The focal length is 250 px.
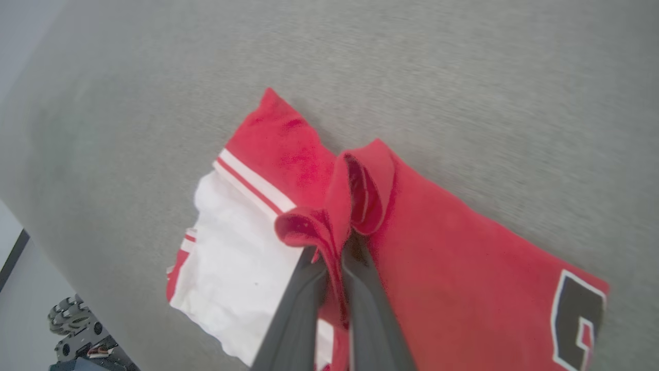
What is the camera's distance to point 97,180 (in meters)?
0.277

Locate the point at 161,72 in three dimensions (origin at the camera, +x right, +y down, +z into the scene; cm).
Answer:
(-19.6, -13.1, 29.3)

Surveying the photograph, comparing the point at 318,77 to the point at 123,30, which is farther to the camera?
the point at 123,30

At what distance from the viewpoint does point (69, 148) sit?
0.996ft

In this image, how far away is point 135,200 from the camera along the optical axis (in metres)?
0.255

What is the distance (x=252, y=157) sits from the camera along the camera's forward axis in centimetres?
19.3

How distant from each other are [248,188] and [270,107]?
7.0cm

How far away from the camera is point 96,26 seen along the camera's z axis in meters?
0.380

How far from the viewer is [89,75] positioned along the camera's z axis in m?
0.331

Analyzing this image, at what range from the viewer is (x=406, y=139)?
0.206m

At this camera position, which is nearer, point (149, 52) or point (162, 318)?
point (162, 318)

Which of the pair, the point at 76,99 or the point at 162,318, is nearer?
the point at 162,318

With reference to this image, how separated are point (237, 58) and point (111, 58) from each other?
206mm

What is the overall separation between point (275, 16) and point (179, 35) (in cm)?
12.8

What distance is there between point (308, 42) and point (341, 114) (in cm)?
9.7

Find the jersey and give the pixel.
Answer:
[453, 267]

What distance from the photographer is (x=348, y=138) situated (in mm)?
216

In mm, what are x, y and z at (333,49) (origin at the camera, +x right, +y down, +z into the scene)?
(5, -132, 250)
